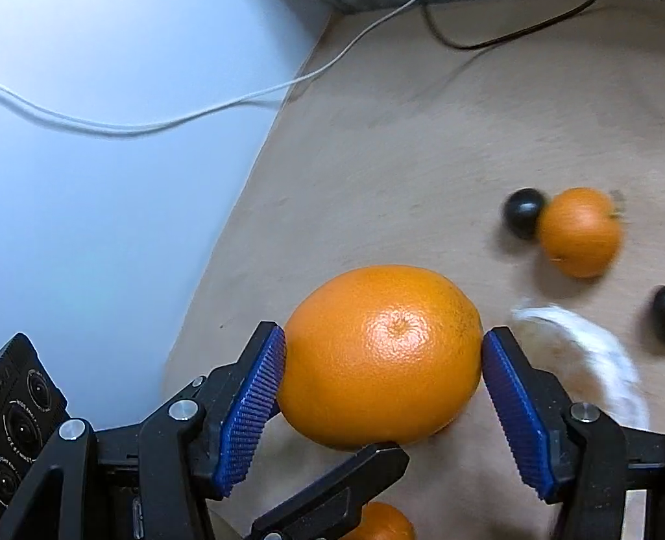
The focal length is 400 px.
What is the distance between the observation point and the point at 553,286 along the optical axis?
15.2 cm

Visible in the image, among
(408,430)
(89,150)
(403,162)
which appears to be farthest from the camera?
(89,150)

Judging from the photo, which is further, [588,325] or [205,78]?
[205,78]

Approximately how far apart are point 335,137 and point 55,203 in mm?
252

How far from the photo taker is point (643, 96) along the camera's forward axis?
0.443ft

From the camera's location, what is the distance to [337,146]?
29.2 cm

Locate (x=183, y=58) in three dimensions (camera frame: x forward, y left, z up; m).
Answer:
(0.303, 0.139, 0.183)

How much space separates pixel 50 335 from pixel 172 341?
132mm

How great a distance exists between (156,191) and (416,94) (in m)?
0.242

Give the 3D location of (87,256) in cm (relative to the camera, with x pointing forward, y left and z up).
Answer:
(31.7, 22.5, 0.7)

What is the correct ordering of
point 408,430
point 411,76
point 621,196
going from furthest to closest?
1. point 411,76
2. point 621,196
3. point 408,430

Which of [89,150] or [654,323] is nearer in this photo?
[654,323]

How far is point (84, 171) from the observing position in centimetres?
29.1

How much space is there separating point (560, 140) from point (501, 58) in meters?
0.079

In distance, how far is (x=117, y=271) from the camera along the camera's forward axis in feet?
1.110

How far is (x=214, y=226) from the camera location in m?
0.382

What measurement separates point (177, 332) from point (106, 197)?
156 mm

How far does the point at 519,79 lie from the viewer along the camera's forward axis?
0.630ft

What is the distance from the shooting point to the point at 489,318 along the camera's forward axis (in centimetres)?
17.0

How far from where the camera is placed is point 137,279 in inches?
13.89

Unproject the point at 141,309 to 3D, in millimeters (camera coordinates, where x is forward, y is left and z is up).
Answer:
(364, 191, -42)

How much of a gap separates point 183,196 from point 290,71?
0.535ft

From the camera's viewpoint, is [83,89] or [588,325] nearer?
[588,325]
